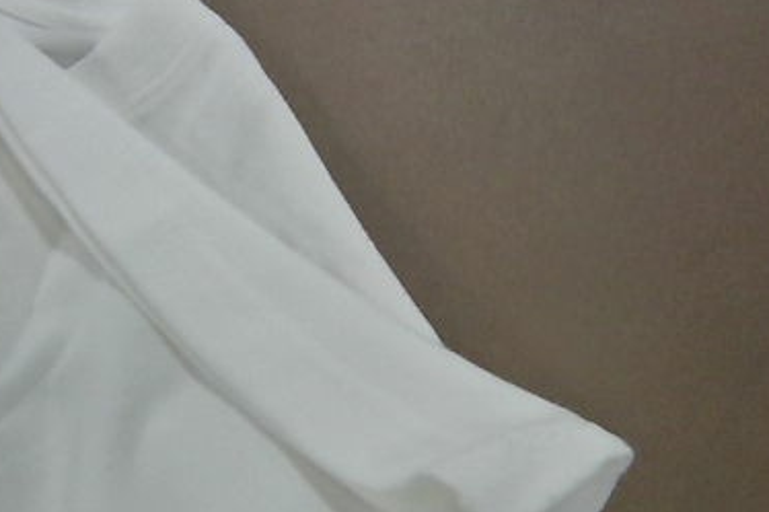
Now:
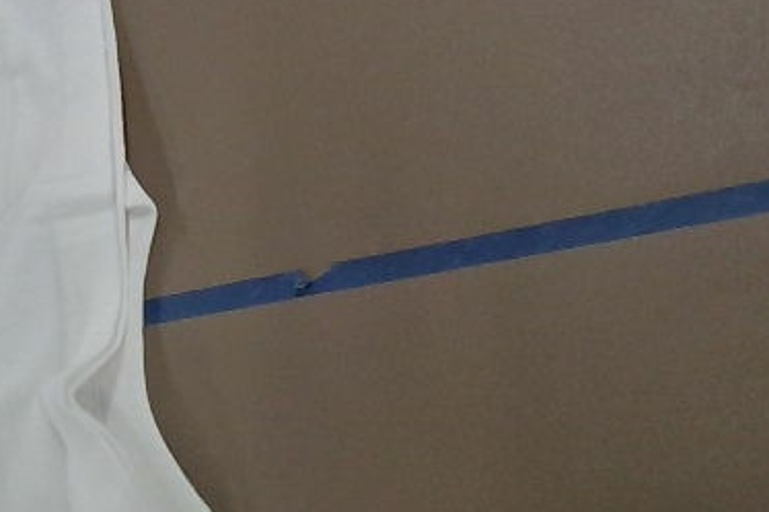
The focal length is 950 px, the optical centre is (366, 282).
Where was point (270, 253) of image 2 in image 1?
out of view
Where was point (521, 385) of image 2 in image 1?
[478, 11]
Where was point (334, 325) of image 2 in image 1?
out of view
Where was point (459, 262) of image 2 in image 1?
out of view
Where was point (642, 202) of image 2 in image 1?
out of view
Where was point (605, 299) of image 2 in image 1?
out of view
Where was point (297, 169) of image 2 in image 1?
out of view
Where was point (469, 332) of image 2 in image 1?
out of view
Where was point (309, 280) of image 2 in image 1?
out of view
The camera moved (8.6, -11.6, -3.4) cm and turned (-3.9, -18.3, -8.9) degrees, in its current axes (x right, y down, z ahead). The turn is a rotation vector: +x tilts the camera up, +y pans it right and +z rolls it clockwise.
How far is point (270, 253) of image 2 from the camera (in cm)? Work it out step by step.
In image 1: out of view, so can't triangulate
Depth ≈ 32.6 cm
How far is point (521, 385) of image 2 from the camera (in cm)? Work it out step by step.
In image 1: (478, 11)
Lens distortion: small
Corrected for the turn = (478, 11) rotated by (3.9, 18.3, 8.9) degrees = (869, -44)
Parallax in y = -44 − 385 = -429 px
Pixels from centre = -44 − 282 = -326 px
Depth = (focal length × move down − pixels from centre × move ahead) ÷ parallax = (950 × (-11.6) − (-326) × (-3.4)) ÷ (-429) = (-11020 − 1108.4) ÷ (-429) = -12128.4 ÷ (-429) = 28.3 cm
